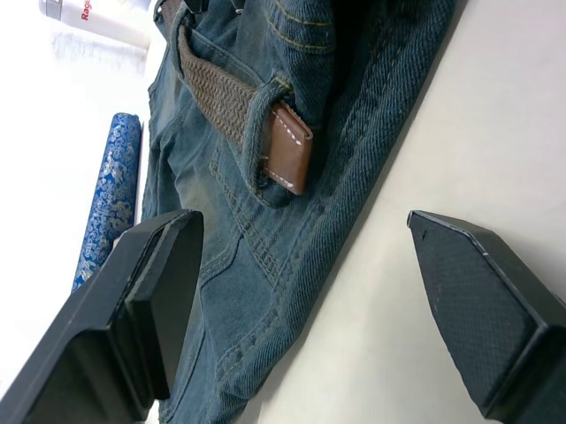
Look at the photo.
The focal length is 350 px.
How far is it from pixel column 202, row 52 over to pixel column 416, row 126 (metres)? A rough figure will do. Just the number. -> 0.19
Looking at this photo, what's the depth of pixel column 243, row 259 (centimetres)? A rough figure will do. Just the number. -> 18
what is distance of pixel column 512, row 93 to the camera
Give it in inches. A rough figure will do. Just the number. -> 3
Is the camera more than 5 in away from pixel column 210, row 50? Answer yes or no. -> Yes
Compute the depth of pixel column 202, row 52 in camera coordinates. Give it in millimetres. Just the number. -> 245
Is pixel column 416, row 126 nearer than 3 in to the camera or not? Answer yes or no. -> No
